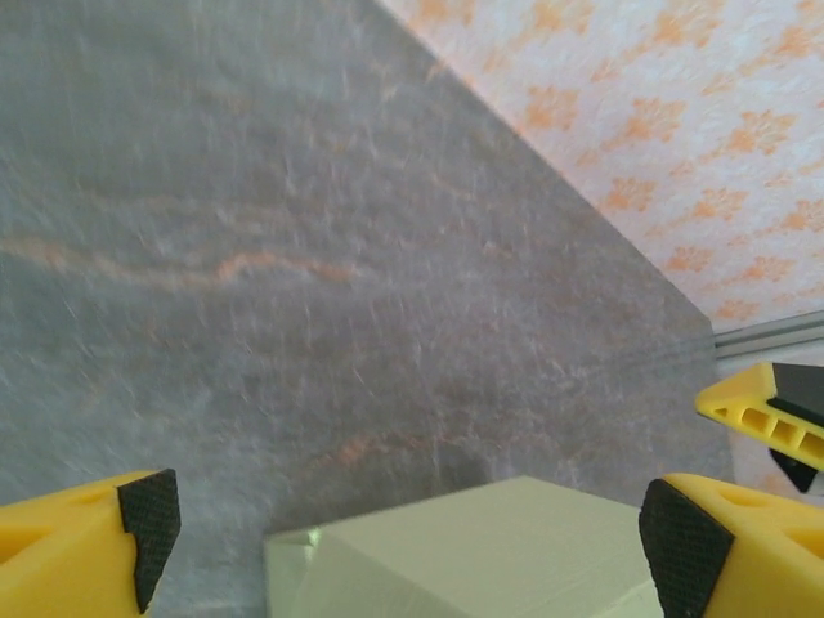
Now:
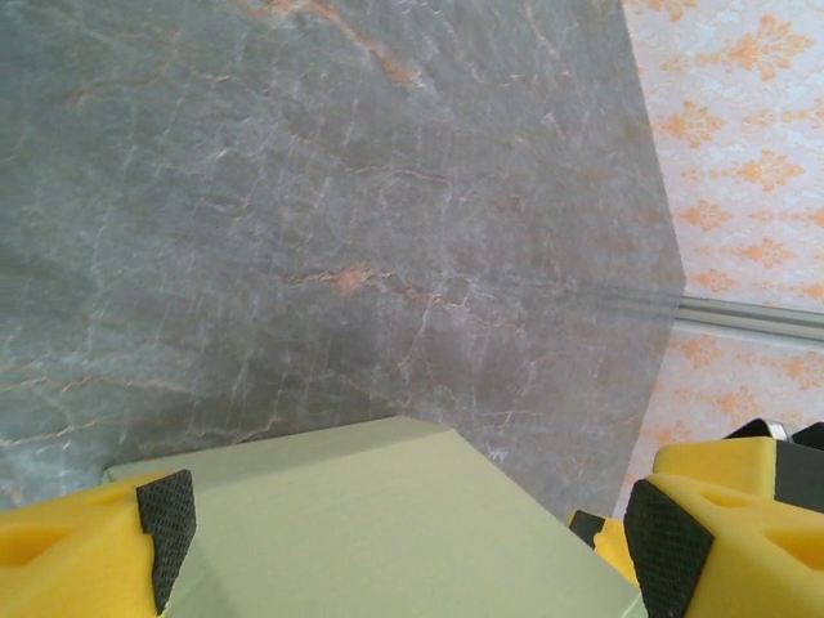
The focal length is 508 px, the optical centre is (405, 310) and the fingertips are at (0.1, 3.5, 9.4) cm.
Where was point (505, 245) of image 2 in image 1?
[491, 365]
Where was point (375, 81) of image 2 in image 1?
[318, 288]
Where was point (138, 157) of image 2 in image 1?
[143, 424]
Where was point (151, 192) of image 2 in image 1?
[160, 445]
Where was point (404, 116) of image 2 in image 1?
[353, 302]
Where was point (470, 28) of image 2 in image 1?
[387, 214]
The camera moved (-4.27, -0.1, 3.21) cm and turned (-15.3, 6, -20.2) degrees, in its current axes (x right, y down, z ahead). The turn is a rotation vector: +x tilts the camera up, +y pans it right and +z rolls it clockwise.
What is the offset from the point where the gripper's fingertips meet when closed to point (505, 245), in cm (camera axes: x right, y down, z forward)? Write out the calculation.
In image 1: (491, 365)
Lens distortion: small
Corrected for the turn = (491, 365) rotated by (15.3, -6, 20.2) degrees = (438, 248)
Shift in x = 438 - 505 = -67 px
Pixels from centre = 438 - 405 = 33 px
Depth = (focal length · move right - pixels from centre · move ahead) / shift = (508 · (-4.27) - 33 · 3.21) / (-67) = (-2169.16 - 105.93) / (-67) = -2275.09 / (-67) = 34.0 cm
Right of the camera = (x - centre x) · depth / focal length = (505 - 405) · 34.0 / 508 = 6.7 cm
Down from the camera = (y - centre y) · depth / focal length = (245 - 310) · 34.0 / 508 = -4.4 cm
From the fingertips = (right, down, depth) - fingertips = (6.7, -4.4, 34.0) - (0.1, 3.5, 9.4) = (6.6, -7.9, 24.6) cm
Between the fingers? no
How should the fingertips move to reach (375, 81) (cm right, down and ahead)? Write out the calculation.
In image 1: (318, 288)
Lens distortion: small
Corrected for the turn = (318, 288) rotated by (15.3, -6, 20.2) degrees = (295, 106)
Shift in x = 295 - 375 = -80 px
Pixels from centre = 295 - 405 = -110 px
Depth = (focal length · move right - pixels from centre · move ahead) / shift = (508 · (-4.27) - (-110) · 3.21) / (-80) = (-2169.16 - (-353.1)) / (-80) = -1816.06 / (-80) = 22.7 cm
Right of the camera = (x - centre x) · depth / focal length = (375 - 405) · 22.7 / 508 = -1.3 cm
Down from the camera = (y - centre y) · depth / focal length = (81 - 310) · 22.7 / 508 = -10.2 cm
From the fingertips = (right, down, depth) - fingertips = (-1.3, -10.2, 22.7) - (0.1, 3.5, 9.4) = (-1.4, -13.7, 13.3) cm
Between the fingers? no
